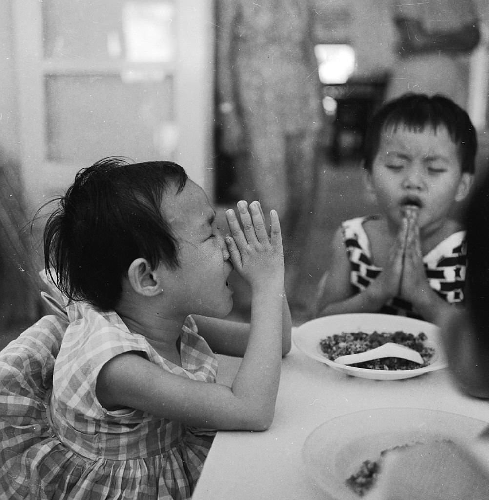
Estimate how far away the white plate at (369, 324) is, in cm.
94.2
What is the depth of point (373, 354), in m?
0.79
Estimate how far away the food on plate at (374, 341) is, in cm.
87.0
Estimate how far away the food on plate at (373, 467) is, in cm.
53.2
